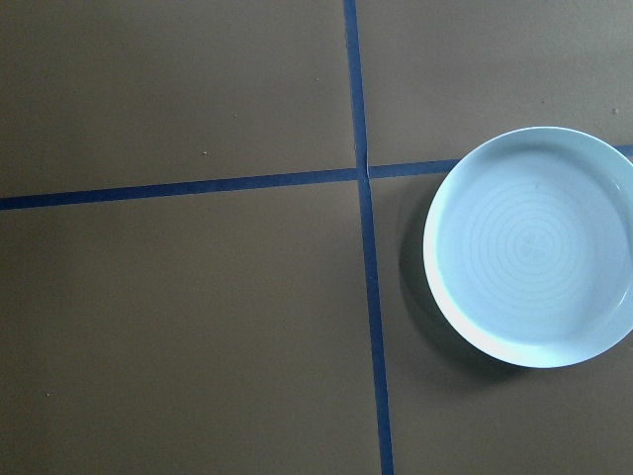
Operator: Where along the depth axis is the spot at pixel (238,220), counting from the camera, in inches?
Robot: I'd estimate 14.9 in.
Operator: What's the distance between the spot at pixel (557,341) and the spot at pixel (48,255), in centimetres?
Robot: Around 41.4 cm.
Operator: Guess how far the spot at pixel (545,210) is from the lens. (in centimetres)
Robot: About 37.0 cm from the camera.
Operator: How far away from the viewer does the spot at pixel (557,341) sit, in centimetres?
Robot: Maybe 36.6 cm.
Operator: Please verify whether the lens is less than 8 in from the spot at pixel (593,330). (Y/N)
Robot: N
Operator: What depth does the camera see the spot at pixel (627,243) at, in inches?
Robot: Somewhere near 14.6 in.
